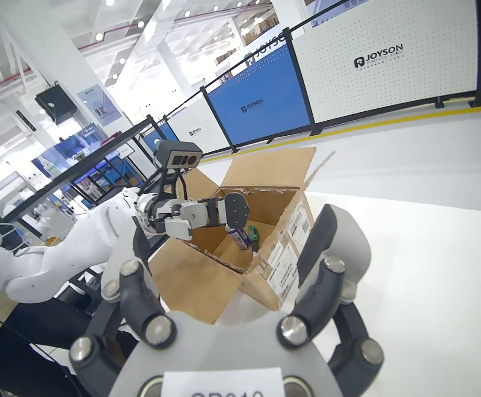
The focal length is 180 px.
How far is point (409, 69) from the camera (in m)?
1.47
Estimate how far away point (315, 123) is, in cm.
231.5
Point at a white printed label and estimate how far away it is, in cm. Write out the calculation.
Location: (266, 382)
Edge pixels: (163, 382), (282, 382)
Span in pixels = 282 - 163 = 119 px
Physical span: about 3.5 cm
Distance = focal length * physical span / span in pixels = 180 * 3.5 / 119 = 5.3 cm
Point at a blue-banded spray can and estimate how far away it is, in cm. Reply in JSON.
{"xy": [239, 236], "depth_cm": 53.9}
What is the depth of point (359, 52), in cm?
158.6
